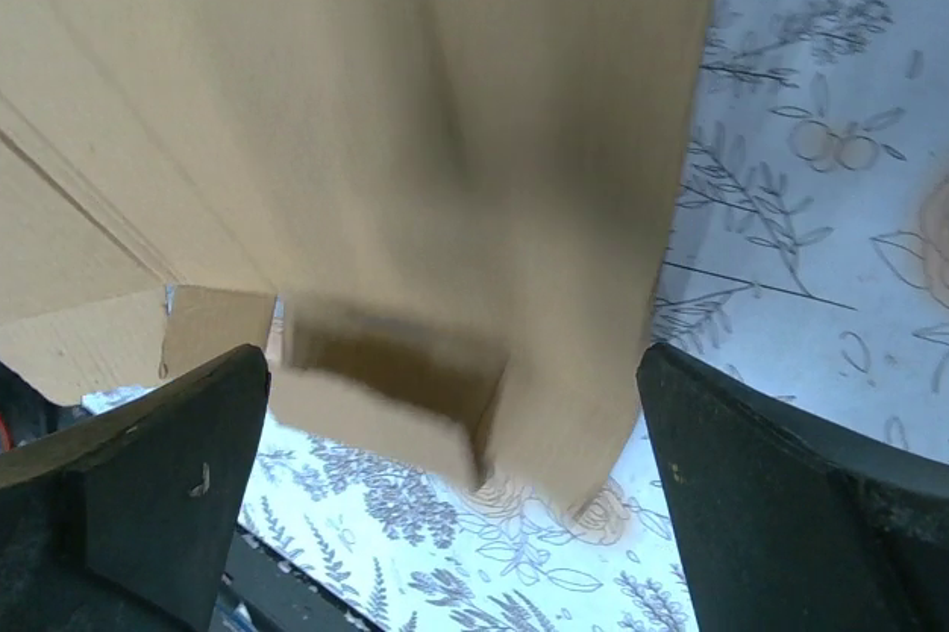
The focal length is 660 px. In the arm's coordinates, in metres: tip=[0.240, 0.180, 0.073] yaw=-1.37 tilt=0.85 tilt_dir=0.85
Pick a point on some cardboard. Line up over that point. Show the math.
Cardboard: pixel (340, 102)
Going straight down, the gripper lands at: (562, 299)
Error right in the image ≈ -0.043 m
Error up in the image ≈ 0.057 m
Image right, in the arm's axes = (cos(yaw), sin(yaw)) = (cos(-1.37), sin(-1.37)) = (0.199, -0.980)
Image up, in the arm's axes = (-sin(yaw), cos(yaw)) = (0.980, 0.199)
Move = error right · image right + error up · image up = -0.043 · (0.199, -0.980) + 0.057 · (0.980, 0.199) = (0.047, 0.053) m
Goal = tip + move = (0.240, 0.180) + (0.047, 0.053) = (0.287, 0.233) m
Length of the move = √(0.047² + 0.053²) = 0.071 m
Already lined up (within 0.02 m)? 0.071 ≥ 0.02, so no
